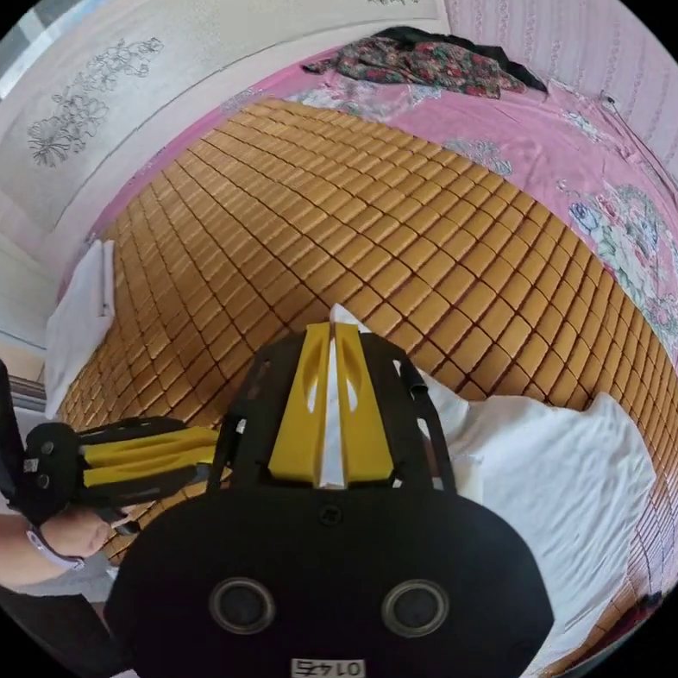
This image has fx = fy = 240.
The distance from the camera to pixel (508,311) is 8.2 in.
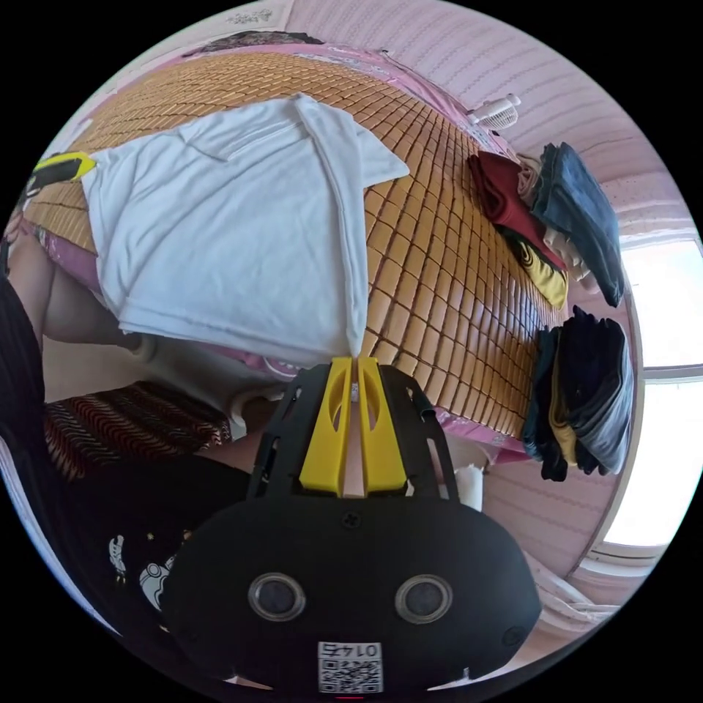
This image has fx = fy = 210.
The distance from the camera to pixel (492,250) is 11.7 in.
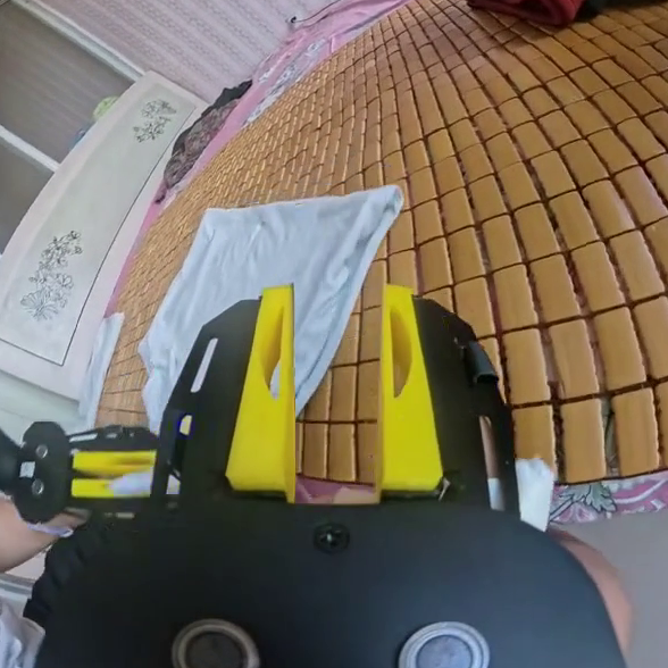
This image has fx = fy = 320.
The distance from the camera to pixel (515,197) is 7.4 in.
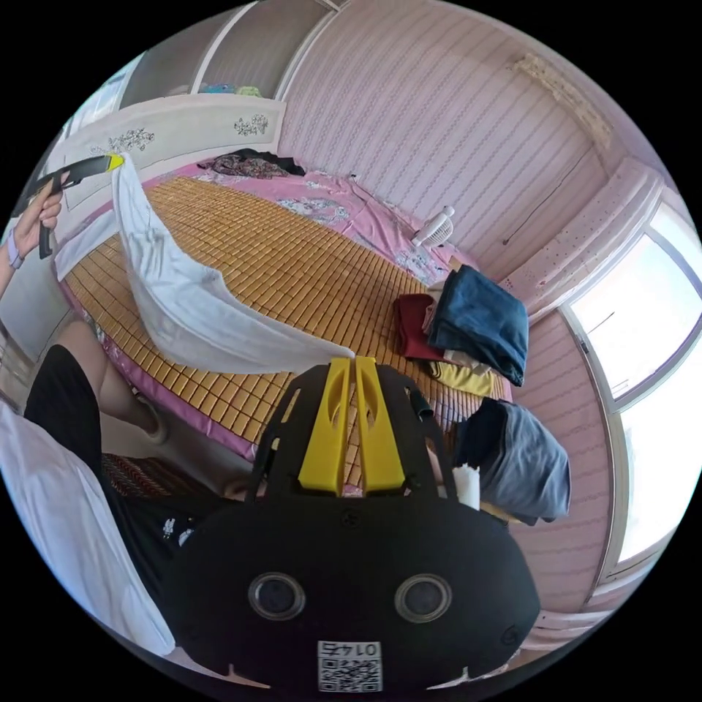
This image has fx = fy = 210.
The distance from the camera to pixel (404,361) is 23.8 in.
